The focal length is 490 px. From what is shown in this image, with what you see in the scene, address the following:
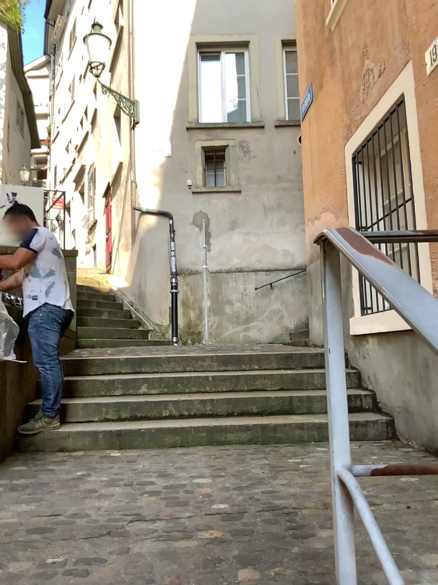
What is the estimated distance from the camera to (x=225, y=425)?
11.7ft

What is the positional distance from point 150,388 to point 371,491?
7.32ft

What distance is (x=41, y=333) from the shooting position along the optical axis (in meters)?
3.42

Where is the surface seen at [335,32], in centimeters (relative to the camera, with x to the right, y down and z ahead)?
(108, -243, 457)

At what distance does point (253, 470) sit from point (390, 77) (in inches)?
110

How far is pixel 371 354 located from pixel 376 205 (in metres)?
1.26

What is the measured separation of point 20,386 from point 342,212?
322 cm

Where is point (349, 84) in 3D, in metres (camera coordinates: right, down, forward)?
(1.13, -1.81, 4.28)

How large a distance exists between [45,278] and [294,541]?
250 centimetres

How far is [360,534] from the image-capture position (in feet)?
4.40

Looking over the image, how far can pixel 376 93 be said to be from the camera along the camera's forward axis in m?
3.67

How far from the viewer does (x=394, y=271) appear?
0.64 metres

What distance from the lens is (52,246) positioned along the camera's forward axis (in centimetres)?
349

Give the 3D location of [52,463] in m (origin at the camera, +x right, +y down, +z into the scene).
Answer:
(-1.01, 1.04, 2.93)

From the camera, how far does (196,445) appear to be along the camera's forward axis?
3.31 metres

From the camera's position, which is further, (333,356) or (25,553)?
(25,553)

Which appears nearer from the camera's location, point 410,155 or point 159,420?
point 410,155

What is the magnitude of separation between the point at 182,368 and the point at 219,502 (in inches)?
89.4

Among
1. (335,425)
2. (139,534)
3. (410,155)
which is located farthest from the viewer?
(410,155)

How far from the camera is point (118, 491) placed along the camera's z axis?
2.37 metres

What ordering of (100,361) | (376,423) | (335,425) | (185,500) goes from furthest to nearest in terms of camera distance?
(100,361)
(376,423)
(185,500)
(335,425)

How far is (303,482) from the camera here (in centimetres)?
243
